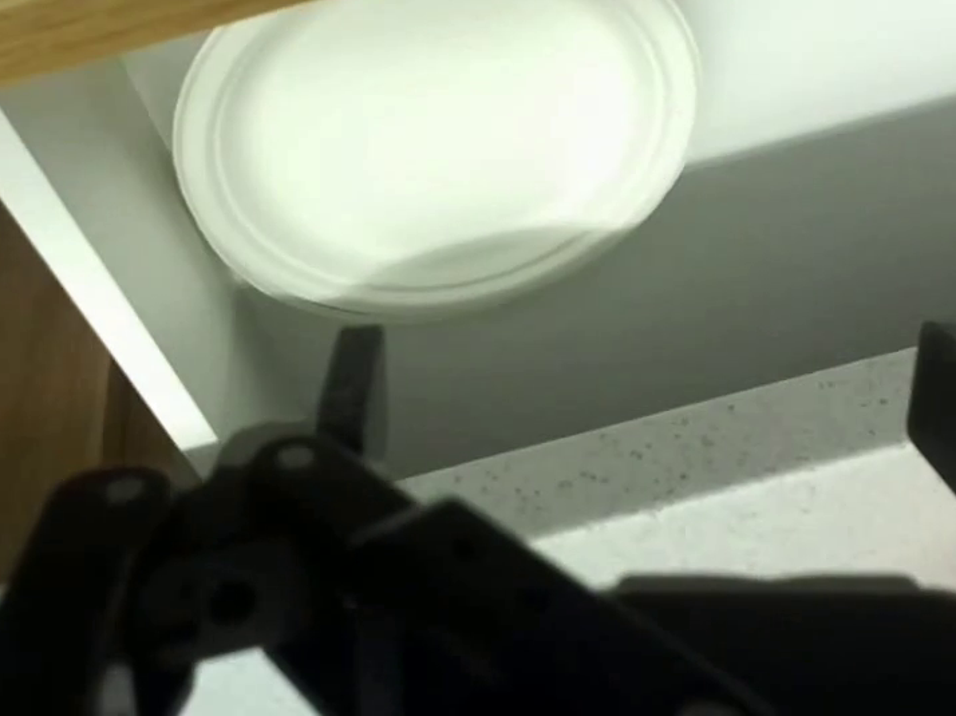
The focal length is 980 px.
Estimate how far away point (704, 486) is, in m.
0.263
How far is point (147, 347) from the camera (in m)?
0.294
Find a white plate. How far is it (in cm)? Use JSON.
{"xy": [449, 129], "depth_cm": 35.0}
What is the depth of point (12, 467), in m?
0.334
